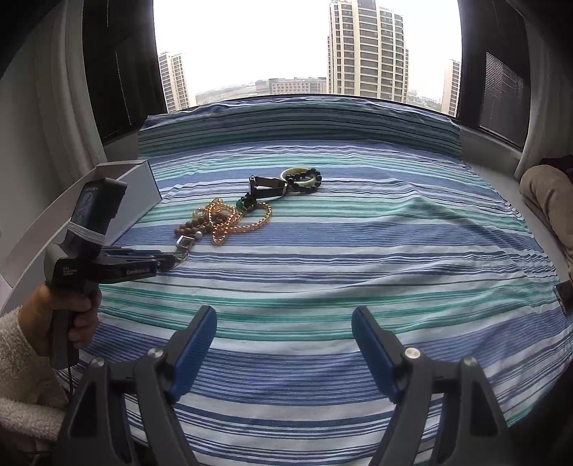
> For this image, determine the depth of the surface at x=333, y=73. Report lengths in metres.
0.628
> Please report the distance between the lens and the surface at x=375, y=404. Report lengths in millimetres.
147
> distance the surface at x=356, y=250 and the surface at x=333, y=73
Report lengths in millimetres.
754
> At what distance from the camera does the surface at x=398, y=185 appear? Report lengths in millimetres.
402
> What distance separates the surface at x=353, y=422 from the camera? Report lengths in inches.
5.5
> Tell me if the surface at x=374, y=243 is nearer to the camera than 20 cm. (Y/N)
N.
